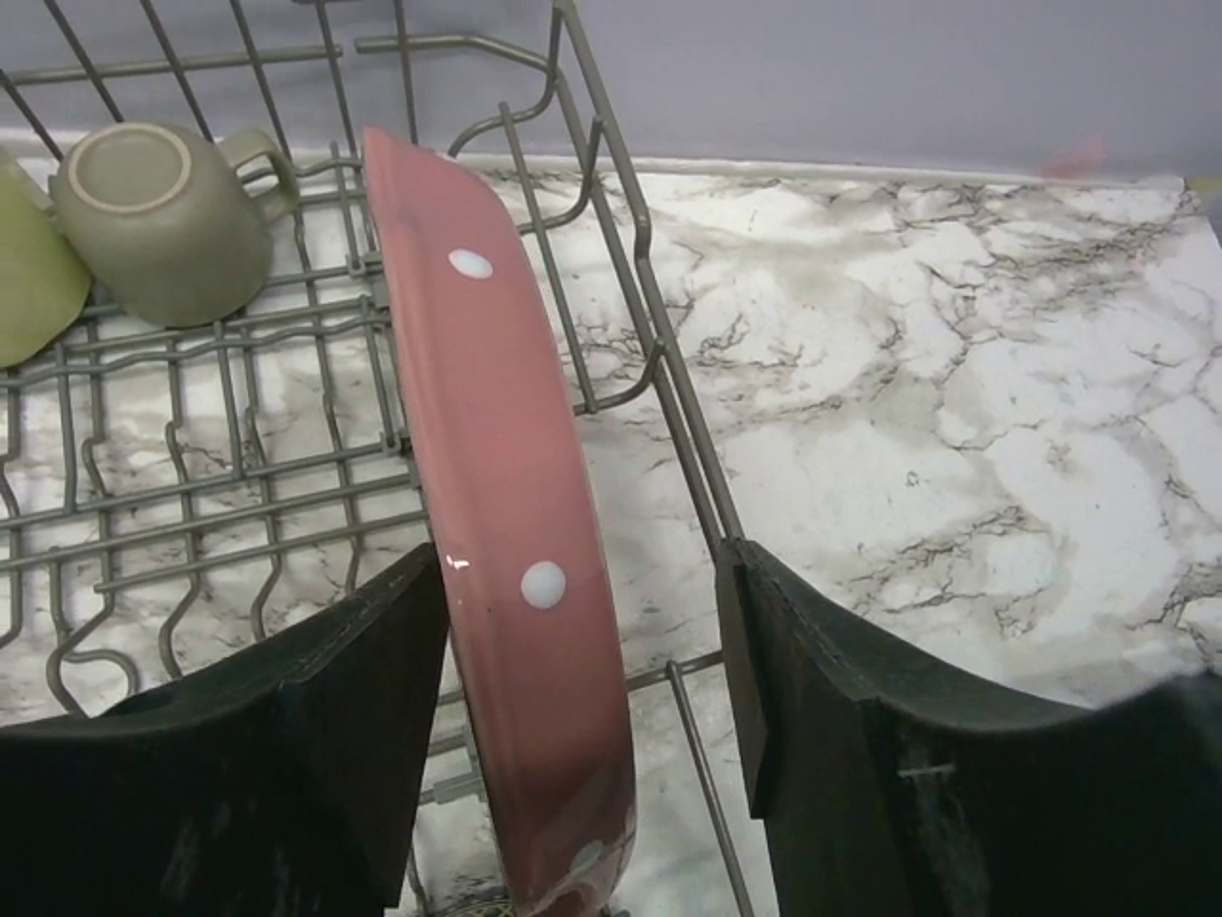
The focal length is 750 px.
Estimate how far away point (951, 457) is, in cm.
34.4
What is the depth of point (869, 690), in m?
0.08
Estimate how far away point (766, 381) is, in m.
0.34
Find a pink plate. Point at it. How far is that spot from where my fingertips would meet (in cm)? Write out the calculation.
Where the fingertips would meet: at (587, 562), depth ≈ 14.9 cm
Pink plate: at (493, 438), depth ≈ 11.1 cm
Ahead = object depth - fingertip depth = 11.1 - 14.9 = -3.8 cm
Right of the fingertips ≈ -1.2 cm
Down from the fingertips ≈ -2.3 cm
Distance = sqrt(ahead^2 + right^2 + down^2) = sqrt((-3.8)^2 + (-1.2)^2 + (-2.3)^2) = 4.6 cm
